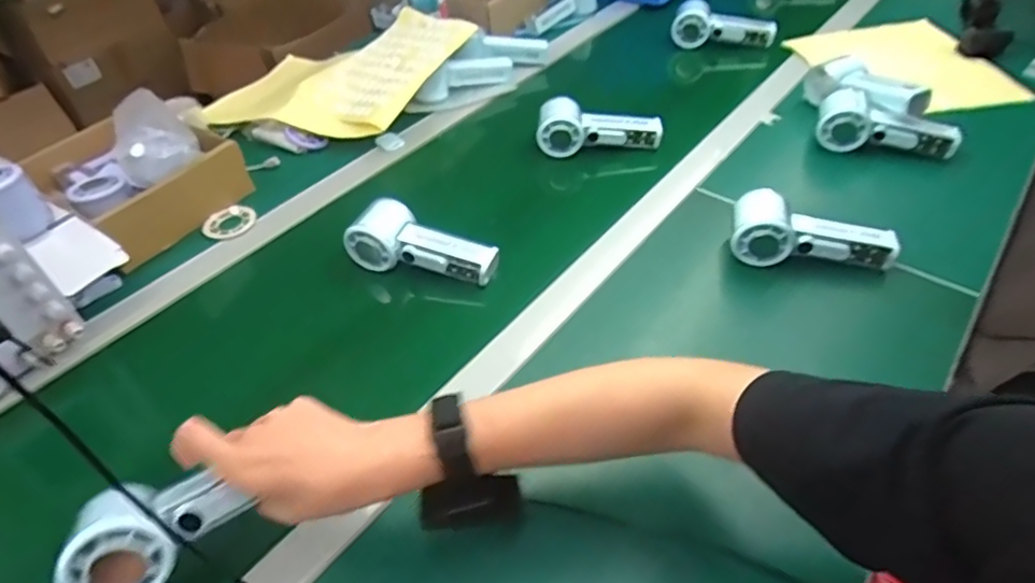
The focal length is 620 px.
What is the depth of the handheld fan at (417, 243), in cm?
63.2
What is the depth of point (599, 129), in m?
0.745
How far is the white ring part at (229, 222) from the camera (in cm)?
72.4
